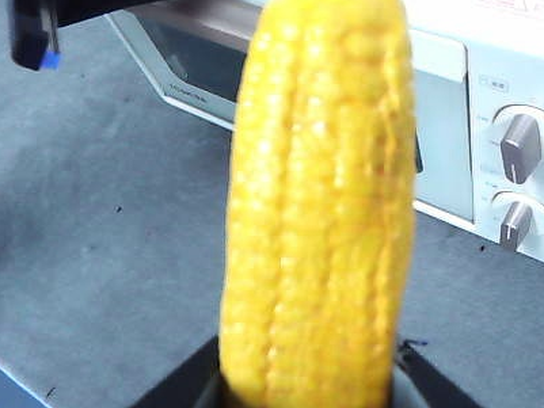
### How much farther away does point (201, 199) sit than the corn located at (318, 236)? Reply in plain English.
Depth-wise, point (201, 199) exceeds the corn located at (318, 236) by 42.3 cm.

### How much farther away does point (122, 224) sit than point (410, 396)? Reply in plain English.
Depth-wise, point (122, 224) exceeds point (410, 396) by 43.2 cm.

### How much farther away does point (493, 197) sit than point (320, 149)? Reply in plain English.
Depth-wise, point (493, 197) exceeds point (320, 149) by 25.1 cm.

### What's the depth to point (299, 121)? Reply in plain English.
Point (299, 121) lies at roughly 10.0 cm from the camera.

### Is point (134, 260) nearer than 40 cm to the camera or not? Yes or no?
No

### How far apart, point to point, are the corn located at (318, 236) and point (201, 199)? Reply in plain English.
The actual distance between the corn located at (318, 236) and point (201, 199) is close to 42.8 cm.

